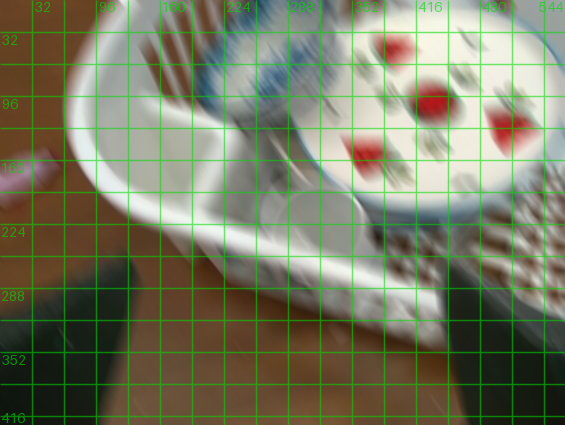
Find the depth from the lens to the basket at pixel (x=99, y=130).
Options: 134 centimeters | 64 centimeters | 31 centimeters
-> 31 centimeters
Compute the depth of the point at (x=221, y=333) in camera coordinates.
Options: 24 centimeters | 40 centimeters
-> 40 centimeters
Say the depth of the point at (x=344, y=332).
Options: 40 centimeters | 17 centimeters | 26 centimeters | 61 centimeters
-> 40 centimeters
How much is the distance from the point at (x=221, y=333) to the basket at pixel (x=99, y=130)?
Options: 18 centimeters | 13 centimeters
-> 18 centimeters
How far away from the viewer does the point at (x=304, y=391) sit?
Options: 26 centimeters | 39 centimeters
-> 39 centimeters
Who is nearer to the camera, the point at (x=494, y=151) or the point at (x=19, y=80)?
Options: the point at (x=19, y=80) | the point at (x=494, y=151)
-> the point at (x=494, y=151)
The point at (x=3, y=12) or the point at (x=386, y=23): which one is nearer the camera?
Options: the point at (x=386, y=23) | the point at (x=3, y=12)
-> the point at (x=386, y=23)
